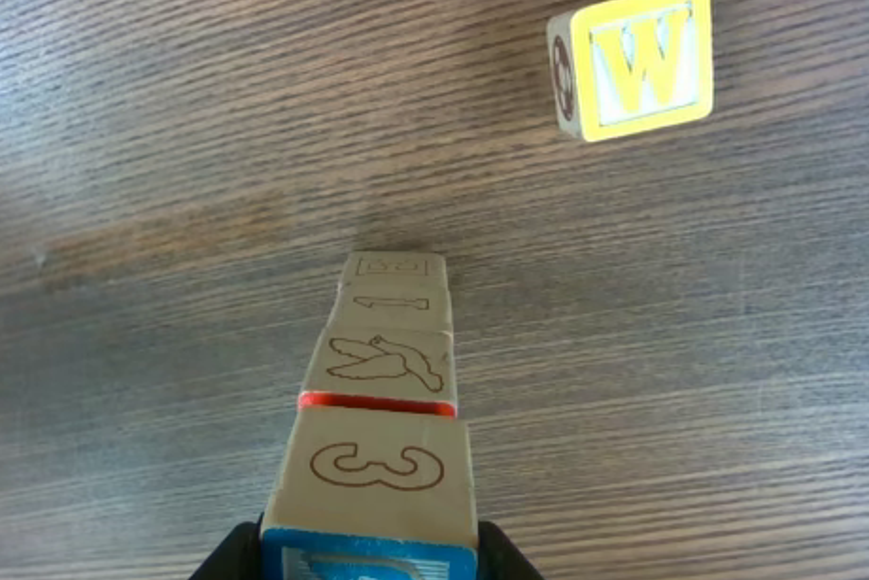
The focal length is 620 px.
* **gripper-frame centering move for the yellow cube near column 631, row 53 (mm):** 60 right; 70 up
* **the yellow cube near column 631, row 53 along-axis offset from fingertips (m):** 0.082
